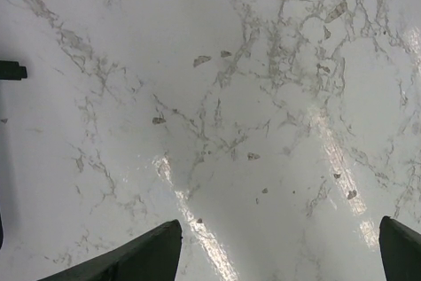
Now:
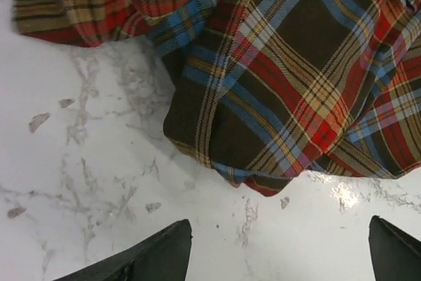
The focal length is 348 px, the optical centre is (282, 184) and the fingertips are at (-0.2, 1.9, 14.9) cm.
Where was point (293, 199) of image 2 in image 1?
[359, 195]
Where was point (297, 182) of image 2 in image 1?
[367, 182]
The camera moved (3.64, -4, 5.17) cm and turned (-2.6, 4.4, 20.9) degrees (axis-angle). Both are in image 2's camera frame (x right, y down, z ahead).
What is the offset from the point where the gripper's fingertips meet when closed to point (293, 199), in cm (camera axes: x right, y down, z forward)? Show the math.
In image 1: (359, 195)
Lens distortion: small
Without the rotation = (359, 195) rotated by (2.6, -4.4, -20.9) degrees = (328, 156)
Disparity in y = 156 - 199 = -43 px
Pixels from centre = 156 - 184 = -28 px
Depth = (focal length * move down - pixels from centre * move ahead) / disparity = (348 * (-4) - (-28) * 5.17) / (-43) = (-1392 - (-144.76)) / (-43) = -1247.24 / (-43) = 29.0 cm
Right of the camera = (x - centre x) * depth / focal length = (293 - 282) * 29.0 / 348 = 0.9 cm
Down from the camera = (y - centre y) * depth / focal length = (199 - 184) * 29.0 / 348 = 1.2 cm
From the fingertips = (right, down, depth) - fingertips = (0.9, 1.2, 29.0) - (-0.2, 1.9, 14.9) = (1.1, -0.7, 14.1) cm
Would closing now pinch that exact spot? no
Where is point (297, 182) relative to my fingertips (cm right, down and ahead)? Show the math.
In image 1: (367, 182)
Lens distortion: small
Without the rotation = (367, 182) rotated by (2.6, -4.4, -20.9) degrees = (331, 142)
Disparity in y = 142 - 182 = -40 px
Pixels from centre = 142 - 184 = -42 px
Depth = (focal length * move down - pixels from centre * move ahead) / disparity = (348 * (-4) - (-42) * 5.17) / (-40) = (-1392 - (-217.14)) / (-40) = -1174.86 / (-40) = 29.4 cm
Right of the camera = (x - centre x) * depth / focal length = (297 - 282) * 29.4 / 348 = 1.3 cm
Down from the camera = (y - centre y) * depth / focal length = (182 - 184) * 29.4 / 348 = -0.2 cm
From the fingertips = (right, down, depth) - fingertips = (1.3, -0.2, 29.4) - (-0.2, 1.9, 14.9) = (1.5, -2.1, 14.5) cm
Would closing now pinch that exact spot? no
